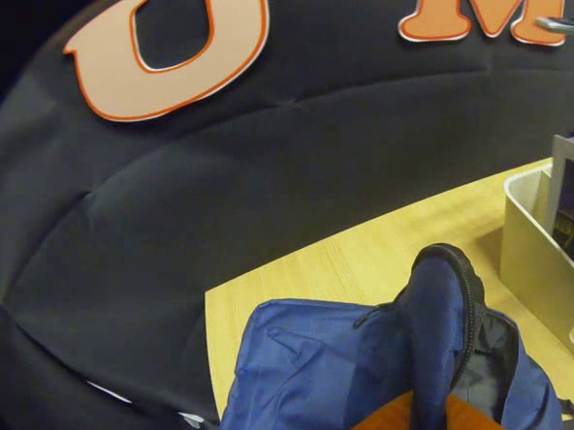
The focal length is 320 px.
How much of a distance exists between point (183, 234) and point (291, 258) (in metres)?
0.23

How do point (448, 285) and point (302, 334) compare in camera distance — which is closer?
point (448, 285)

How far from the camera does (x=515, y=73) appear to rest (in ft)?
1.34

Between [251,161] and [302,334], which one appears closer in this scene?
[302,334]

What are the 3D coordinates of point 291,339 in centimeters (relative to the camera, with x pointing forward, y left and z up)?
(35.2, 0.3, -16.7)

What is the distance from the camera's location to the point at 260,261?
641 millimetres

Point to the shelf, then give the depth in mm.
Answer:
(535, 263), 295 mm

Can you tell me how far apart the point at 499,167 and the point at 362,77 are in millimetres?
424

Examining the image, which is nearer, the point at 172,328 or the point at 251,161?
the point at 251,161

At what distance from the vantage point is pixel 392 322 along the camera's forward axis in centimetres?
32.6

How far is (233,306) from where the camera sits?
59.7cm

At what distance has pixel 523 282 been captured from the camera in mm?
335

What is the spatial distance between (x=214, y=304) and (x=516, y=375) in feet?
1.85

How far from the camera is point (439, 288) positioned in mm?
131

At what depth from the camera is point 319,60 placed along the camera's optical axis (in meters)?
0.39

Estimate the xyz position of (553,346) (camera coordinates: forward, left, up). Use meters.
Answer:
(0.270, -0.353, -0.202)

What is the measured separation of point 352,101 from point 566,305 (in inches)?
17.47

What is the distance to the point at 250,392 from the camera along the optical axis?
31.1 cm

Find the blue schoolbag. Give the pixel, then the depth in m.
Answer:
(302, 380), 0.307 m
